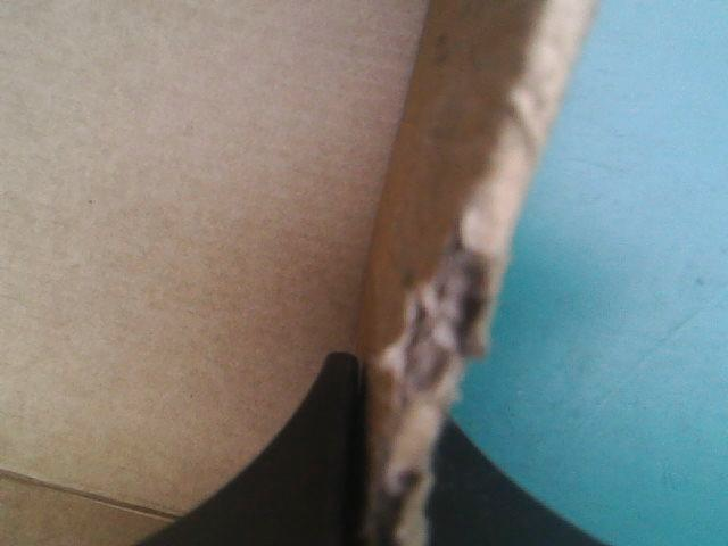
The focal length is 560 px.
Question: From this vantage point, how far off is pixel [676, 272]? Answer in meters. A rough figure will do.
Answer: 0.15 m.

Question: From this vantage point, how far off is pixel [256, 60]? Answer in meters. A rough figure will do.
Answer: 0.15 m.

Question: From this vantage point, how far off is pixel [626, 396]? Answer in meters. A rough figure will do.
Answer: 0.15 m.

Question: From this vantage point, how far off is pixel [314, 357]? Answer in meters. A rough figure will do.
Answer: 0.16 m.

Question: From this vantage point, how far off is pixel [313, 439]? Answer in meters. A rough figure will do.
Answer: 0.08 m.

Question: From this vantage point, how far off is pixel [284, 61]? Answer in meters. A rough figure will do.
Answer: 0.15 m.

